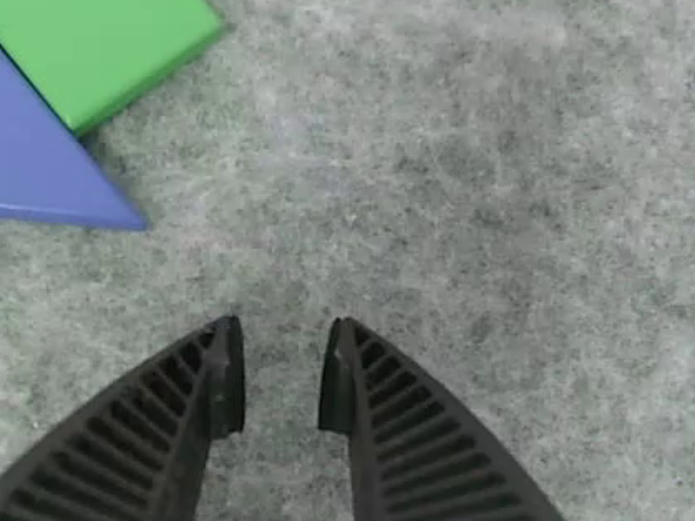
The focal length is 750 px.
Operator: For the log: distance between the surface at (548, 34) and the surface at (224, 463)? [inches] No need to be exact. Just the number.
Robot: 5
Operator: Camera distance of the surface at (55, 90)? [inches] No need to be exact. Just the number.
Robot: 5
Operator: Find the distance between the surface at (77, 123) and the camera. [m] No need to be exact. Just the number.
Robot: 0.13
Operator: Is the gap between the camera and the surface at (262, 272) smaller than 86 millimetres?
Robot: no
